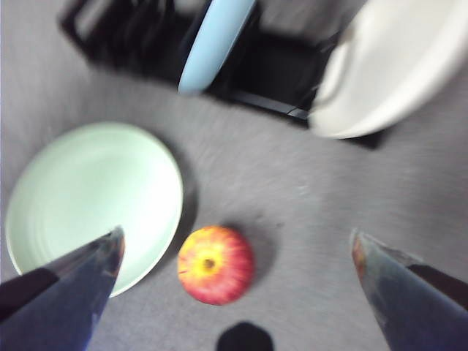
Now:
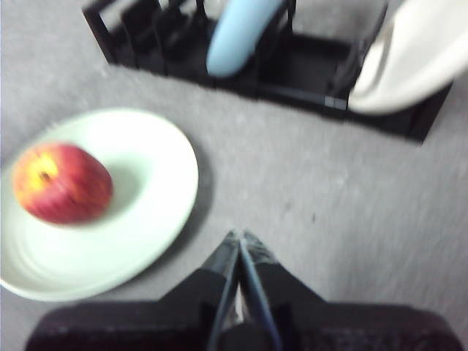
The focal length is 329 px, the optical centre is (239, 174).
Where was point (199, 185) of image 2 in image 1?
[185, 194]
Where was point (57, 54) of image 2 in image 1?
[37, 54]
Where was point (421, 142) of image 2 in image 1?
[373, 149]
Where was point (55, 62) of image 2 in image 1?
[37, 64]
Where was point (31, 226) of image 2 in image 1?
[49, 238]
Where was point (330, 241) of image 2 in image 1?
[292, 243]
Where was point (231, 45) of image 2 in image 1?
[200, 79]
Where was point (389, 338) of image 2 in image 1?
on the gripper
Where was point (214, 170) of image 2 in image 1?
[196, 179]
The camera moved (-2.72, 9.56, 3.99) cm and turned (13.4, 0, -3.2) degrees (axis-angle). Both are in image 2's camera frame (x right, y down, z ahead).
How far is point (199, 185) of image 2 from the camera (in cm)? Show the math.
Match in image 1: (185, 194)
Lens distortion: small
With the camera's turn undone = (185, 194) rotated by (-13.4, 0, 3.2) degrees = (179, 271)
Parallax in y = 271 - 185 = 86 px
Pixels from centre = 271 - 174 = 97 px
Depth = (focal length × move down - pixels from centre × move ahead) / parallax = (329 × 9.56 - 97 × 3.99) / 86 = (3145.24 - 387.03) / 86 = 2758.21 / 86 = 32.1 cm
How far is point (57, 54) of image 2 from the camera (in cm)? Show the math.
Match in image 1: (37, 54)
Lens distortion: small
With the camera's turn undone = (37, 54) rotated by (-13.4, 0, 3.2) degrees = (53, 125)
Parallax in y = 125 - 54 = 71 px
Pixels from centre = 125 - 174 = -49 px
Depth = (focal length × move down - pixels from centre × move ahead) / parallax = (329 × 9.56 - (-49) × 3.99) / 71 = (3145.24 - (-195.51)) / 71 = 3340.75 / 71 = 47.1 cm
